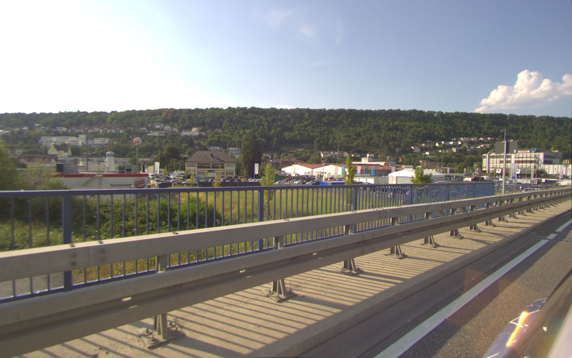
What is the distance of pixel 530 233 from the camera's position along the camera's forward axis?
25.9ft

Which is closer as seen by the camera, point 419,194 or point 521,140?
point 419,194

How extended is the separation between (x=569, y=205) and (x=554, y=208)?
3088mm

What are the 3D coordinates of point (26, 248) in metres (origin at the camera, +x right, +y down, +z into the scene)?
(-12.02, 3.29, 13.90)

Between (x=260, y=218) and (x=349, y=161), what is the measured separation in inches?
364

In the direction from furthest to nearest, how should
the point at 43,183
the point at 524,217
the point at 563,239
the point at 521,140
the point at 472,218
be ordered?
1. the point at 43,183
2. the point at 521,140
3. the point at 524,217
4. the point at 563,239
5. the point at 472,218

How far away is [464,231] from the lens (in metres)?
7.40

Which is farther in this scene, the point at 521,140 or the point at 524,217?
the point at 521,140

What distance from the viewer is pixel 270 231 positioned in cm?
2244

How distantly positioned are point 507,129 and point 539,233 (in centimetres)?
4095

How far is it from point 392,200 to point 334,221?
18328mm

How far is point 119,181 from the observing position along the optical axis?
48040 millimetres

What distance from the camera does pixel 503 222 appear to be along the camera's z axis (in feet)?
29.4

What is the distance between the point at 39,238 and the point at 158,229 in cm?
787

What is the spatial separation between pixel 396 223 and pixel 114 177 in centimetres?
5024

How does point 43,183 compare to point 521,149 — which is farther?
point 43,183

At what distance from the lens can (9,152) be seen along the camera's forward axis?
2458 cm

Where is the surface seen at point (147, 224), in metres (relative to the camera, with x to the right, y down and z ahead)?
(-10.53, 3.64, 23.02)

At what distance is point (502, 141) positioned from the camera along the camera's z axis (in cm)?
1440

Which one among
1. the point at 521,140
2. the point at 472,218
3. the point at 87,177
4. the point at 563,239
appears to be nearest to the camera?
the point at 472,218

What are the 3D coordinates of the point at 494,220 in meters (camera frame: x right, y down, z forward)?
(6.42, 1.31, 8.93)

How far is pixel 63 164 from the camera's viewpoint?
2169 inches

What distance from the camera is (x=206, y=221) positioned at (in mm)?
23017
